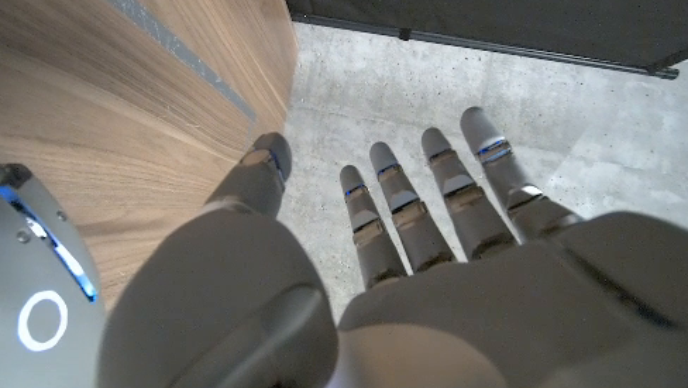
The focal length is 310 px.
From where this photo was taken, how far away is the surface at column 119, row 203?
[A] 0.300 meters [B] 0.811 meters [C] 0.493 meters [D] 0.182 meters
[A] 0.300 meters
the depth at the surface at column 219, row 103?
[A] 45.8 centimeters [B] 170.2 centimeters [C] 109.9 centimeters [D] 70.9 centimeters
[A] 45.8 centimeters
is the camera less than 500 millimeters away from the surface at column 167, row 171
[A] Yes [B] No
[A] Yes
